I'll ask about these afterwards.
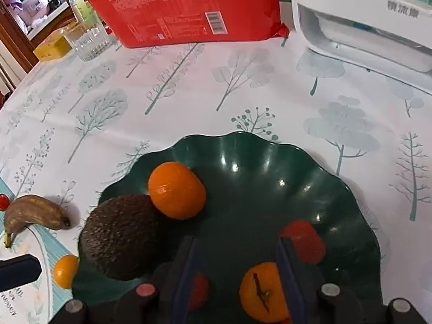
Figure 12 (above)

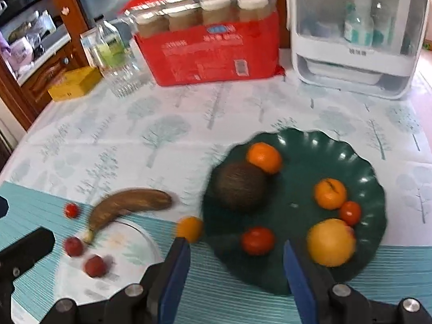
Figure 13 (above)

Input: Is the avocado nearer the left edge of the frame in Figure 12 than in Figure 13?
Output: yes
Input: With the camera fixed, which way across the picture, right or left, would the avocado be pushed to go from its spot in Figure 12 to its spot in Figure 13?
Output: right
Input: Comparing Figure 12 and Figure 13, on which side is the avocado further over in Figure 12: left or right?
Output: left
